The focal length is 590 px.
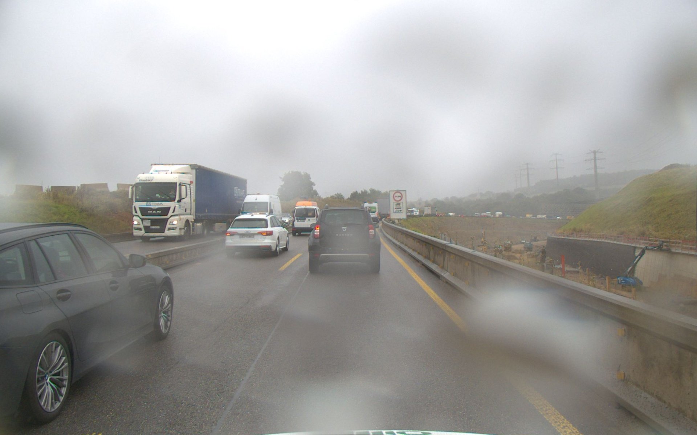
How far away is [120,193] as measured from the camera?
59.5 m

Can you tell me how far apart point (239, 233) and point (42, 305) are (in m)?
15.1

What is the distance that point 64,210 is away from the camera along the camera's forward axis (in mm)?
42084

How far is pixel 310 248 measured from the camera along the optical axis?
14.0 metres

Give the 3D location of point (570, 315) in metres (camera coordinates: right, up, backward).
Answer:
(2.24, -1.01, -6.08)

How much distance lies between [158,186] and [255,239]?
1416cm

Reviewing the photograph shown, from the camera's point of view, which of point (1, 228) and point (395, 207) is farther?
point (395, 207)

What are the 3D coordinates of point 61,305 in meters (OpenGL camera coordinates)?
(-2.28, -0.68, -4.56)

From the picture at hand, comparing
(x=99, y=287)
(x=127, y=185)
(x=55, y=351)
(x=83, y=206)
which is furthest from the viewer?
(x=127, y=185)

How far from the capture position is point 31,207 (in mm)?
39449

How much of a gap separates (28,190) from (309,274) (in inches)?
1612

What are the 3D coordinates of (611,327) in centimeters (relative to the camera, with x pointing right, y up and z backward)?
(218, -92, -496)

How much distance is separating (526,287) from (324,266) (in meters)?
7.21

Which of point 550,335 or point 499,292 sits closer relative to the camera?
point 550,335

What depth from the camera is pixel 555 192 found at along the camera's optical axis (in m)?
7.54

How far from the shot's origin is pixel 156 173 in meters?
31.7

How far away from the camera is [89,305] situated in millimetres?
5042

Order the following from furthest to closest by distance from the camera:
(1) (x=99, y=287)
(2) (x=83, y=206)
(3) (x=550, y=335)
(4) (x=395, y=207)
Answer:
(2) (x=83, y=206) → (4) (x=395, y=207) → (3) (x=550, y=335) → (1) (x=99, y=287)

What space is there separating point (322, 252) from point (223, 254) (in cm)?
629

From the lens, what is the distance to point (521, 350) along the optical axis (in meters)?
6.83

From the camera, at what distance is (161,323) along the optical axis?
703 cm

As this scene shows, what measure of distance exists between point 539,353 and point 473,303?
2.31m

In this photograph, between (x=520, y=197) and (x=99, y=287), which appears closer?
(x=99, y=287)
